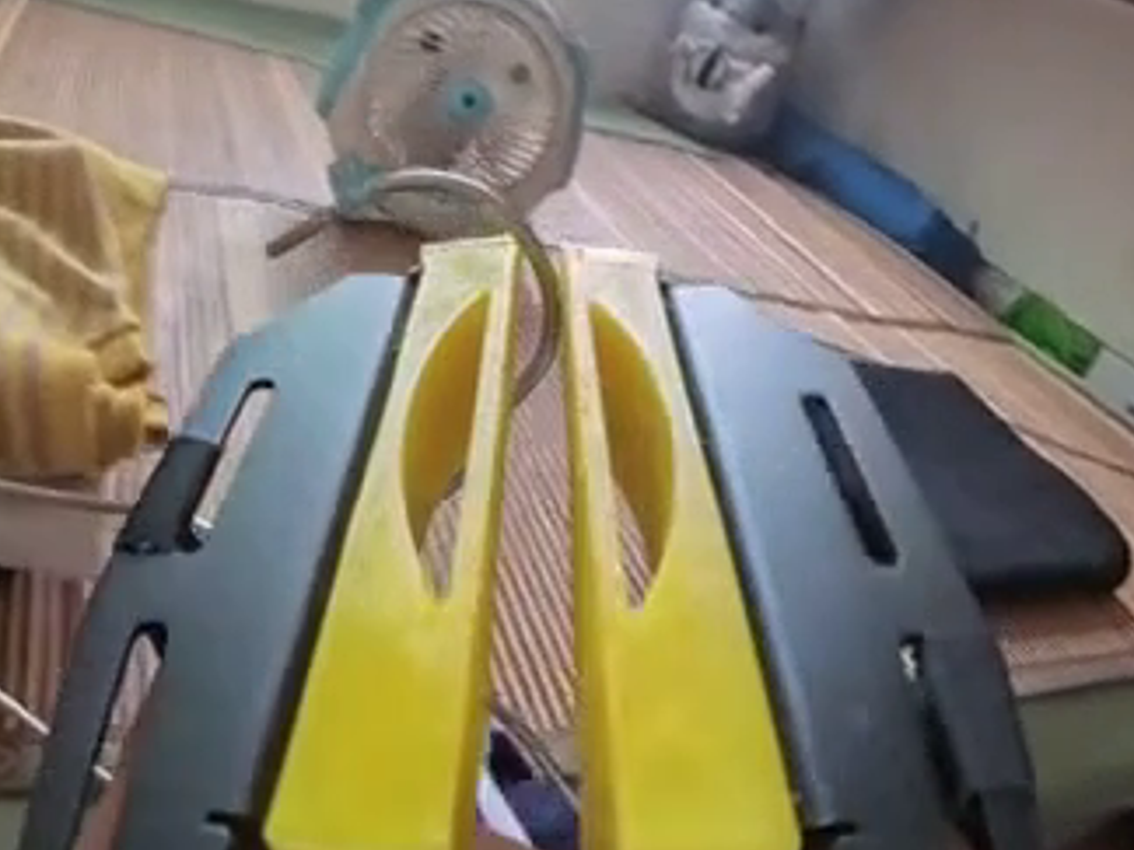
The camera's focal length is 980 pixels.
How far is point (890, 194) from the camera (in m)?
1.798
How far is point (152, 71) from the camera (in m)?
1.214
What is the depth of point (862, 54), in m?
2.091
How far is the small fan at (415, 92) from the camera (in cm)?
102.4
